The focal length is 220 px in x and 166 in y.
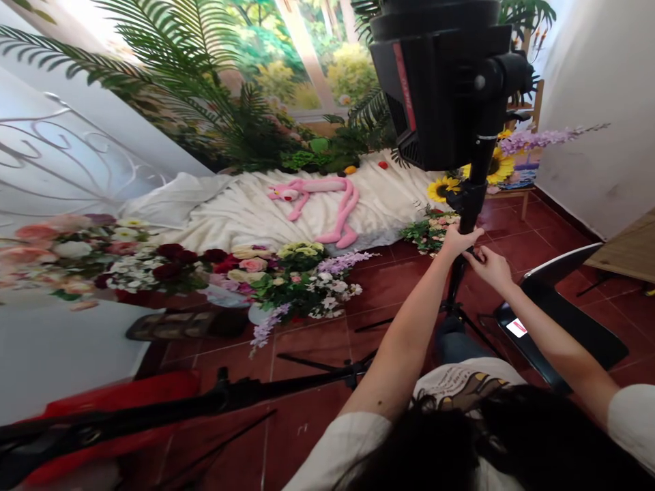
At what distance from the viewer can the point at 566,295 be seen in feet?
3.728

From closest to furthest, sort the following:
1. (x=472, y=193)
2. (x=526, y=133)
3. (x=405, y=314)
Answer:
(x=472, y=193) < (x=405, y=314) < (x=526, y=133)

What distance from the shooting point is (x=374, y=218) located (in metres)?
1.682

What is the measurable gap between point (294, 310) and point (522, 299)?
1357 millimetres

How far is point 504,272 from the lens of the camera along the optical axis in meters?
0.336

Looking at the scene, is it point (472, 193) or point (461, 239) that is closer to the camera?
point (472, 193)

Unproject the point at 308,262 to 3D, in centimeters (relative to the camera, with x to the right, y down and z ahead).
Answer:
(-10.0, 14.1, 152.5)

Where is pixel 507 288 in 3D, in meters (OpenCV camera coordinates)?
(0.312, 0.111, 0.314)

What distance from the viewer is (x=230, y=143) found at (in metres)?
2.999

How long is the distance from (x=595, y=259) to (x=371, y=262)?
5.981 ft

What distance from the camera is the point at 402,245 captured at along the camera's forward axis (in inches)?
74.83

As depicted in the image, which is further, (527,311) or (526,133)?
(526,133)

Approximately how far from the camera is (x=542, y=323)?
0.834ft

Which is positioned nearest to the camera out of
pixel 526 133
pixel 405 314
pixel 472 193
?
pixel 472 193

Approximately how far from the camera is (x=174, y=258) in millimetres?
1381

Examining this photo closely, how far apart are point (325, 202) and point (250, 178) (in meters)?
1.162

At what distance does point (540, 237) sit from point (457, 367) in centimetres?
222.0

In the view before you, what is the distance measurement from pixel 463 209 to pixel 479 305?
1608 millimetres

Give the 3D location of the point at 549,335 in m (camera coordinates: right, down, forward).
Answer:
(0.335, 0.201, 0.241)

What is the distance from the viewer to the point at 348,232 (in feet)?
5.588

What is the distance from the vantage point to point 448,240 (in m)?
0.391

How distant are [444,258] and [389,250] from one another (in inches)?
64.99
